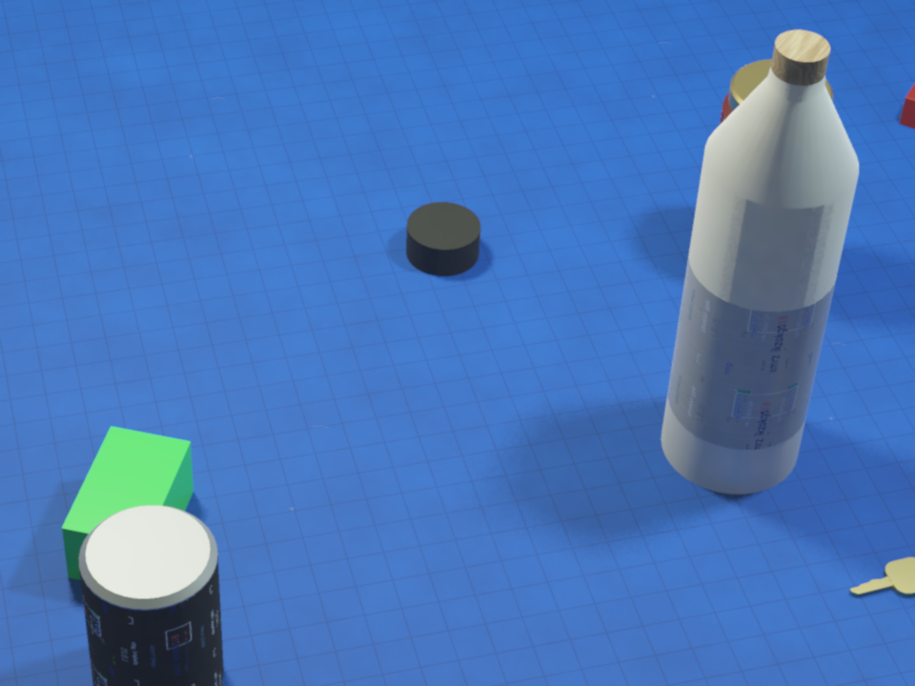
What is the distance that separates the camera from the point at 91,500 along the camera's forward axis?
1266 mm

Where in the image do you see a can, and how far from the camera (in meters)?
(152, 599), 1.129 meters

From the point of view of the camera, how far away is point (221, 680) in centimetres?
121.8

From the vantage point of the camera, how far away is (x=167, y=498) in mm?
1274

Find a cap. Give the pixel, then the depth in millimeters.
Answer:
[442,238], 1484 millimeters

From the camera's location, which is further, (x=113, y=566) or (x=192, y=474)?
(x=192, y=474)

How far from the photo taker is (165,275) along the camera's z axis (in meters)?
1.481

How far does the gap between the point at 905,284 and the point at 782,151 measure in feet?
1.162

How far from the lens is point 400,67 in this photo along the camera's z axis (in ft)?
5.481

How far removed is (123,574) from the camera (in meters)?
1.140

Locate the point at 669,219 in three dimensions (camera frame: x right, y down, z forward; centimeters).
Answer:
(15.3, -8.9, 154.8)

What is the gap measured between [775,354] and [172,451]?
36.5cm

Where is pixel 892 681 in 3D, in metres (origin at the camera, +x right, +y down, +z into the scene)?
(0.253, 0.197, 1.248)

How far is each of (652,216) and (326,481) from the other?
351mm

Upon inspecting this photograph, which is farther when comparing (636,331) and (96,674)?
(636,331)

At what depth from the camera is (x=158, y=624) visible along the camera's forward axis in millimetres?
1138

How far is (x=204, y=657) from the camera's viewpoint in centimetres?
117.9

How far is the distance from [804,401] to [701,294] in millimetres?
110

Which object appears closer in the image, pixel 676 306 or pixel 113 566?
pixel 113 566
